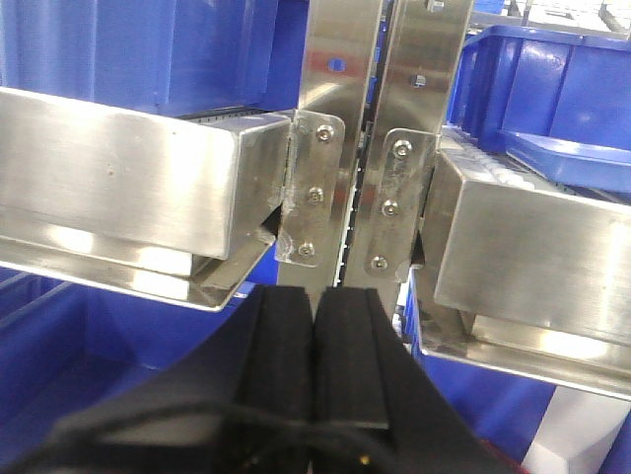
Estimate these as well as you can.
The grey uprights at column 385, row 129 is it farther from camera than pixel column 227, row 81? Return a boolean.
False
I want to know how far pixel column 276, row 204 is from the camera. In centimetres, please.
Estimated at 36.7 cm.
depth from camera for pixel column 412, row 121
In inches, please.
Estimated at 13.7 in.
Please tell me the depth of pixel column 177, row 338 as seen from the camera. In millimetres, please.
944 mm from the camera.
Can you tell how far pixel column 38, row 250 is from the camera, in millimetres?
That's 280 mm.
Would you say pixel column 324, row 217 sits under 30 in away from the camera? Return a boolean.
True
